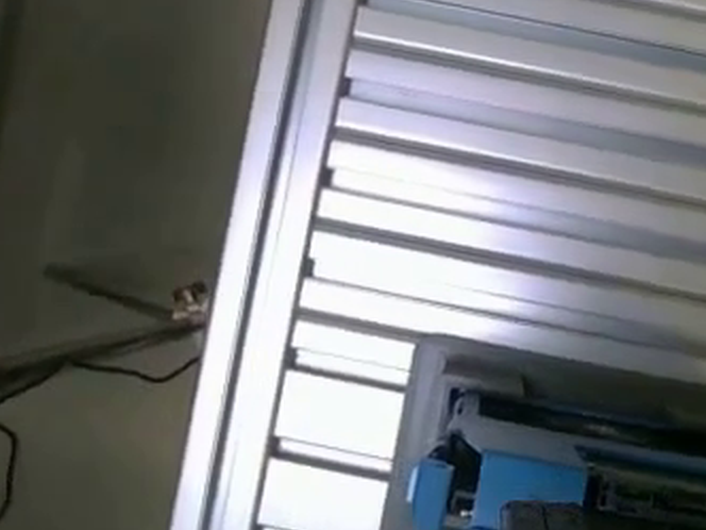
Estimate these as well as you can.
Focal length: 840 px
Give me the range from the camera to point (415, 475). Roughly is fine. 21 cm.
Is the camera more than 79 cm away from point (583, 373)? Reply YES or NO. NO.
If you measured from the camera, how much farther would point (198, 26) be than point (385, 313)? Roughly is fine. 88 cm.
Next: depth of point (215, 141) minus depth of point (234, 411). Roughly is fine. 86 cm.
How far does point (619, 69) lie from the point of view of this shot? Roughly is fine. 35 cm.
